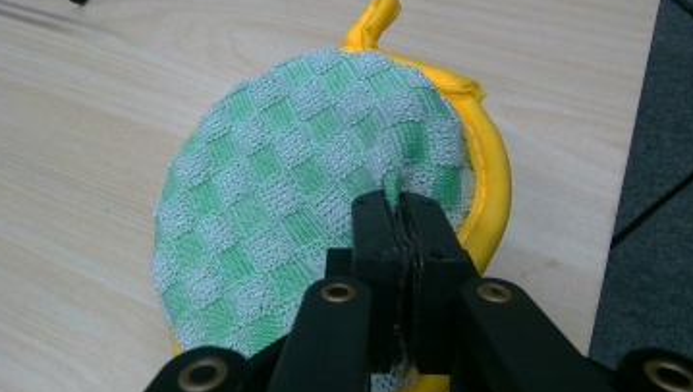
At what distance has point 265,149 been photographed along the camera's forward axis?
0.441 feet

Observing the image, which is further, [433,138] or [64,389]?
[64,389]

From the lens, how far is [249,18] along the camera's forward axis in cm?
24.6

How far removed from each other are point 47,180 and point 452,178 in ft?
0.696

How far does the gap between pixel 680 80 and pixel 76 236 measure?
1042 mm

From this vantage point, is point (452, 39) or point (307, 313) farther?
point (452, 39)

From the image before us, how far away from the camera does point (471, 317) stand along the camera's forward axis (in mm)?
66

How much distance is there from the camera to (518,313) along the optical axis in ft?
0.216

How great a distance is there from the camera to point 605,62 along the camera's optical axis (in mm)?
203

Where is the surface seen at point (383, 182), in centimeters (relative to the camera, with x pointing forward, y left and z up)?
(11.4, -1.0, 0.4)

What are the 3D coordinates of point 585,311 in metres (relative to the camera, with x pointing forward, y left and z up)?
(0.161, -0.094, -0.045)

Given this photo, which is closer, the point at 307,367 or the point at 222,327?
the point at 307,367

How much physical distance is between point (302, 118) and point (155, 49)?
0.162m

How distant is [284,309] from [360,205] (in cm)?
3.5

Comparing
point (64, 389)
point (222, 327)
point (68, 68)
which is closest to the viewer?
point (222, 327)

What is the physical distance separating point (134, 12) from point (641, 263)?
0.818m

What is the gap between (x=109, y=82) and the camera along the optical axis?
0.242m

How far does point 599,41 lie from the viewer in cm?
20.8

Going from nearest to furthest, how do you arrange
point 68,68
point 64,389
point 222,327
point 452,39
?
1. point 222,327
2. point 64,389
3. point 452,39
4. point 68,68

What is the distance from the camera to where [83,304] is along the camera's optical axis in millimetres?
192

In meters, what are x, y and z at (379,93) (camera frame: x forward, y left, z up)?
(0.125, -0.010, 0.030)

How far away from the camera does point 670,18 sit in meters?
0.877

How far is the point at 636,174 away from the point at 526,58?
716 mm
